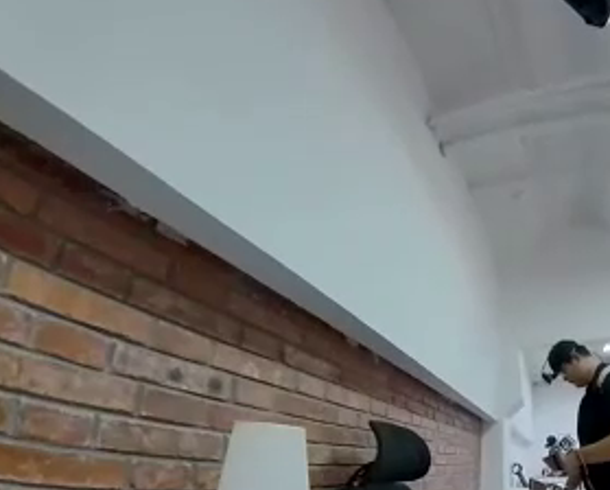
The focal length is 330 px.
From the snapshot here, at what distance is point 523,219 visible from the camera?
2.60 m

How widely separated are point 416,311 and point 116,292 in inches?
36.07

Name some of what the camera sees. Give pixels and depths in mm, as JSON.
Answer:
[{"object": "lamp", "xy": [265, 486], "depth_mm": 372}]

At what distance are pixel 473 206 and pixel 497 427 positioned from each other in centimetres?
181.5

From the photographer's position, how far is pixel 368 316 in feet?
2.77

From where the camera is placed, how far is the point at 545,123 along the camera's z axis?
1555 millimetres

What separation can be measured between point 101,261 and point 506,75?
2.15 m

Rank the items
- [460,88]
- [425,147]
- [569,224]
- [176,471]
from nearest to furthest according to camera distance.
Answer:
[176,471]
[425,147]
[460,88]
[569,224]

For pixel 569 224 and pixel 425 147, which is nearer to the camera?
pixel 425 147

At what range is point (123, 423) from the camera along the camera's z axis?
46.3 cm

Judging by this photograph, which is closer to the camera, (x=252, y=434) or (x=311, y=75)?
(x=252, y=434)

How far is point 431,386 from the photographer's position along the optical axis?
1292mm

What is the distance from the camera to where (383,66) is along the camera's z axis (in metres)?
1.40

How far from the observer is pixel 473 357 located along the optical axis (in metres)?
1.66

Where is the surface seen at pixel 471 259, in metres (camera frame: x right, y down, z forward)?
(1.079, 0.044, 2.046)

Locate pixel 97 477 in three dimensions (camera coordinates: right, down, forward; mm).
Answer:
(-335, 306, 396)

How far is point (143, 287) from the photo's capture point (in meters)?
0.58

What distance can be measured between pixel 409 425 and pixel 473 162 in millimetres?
1910
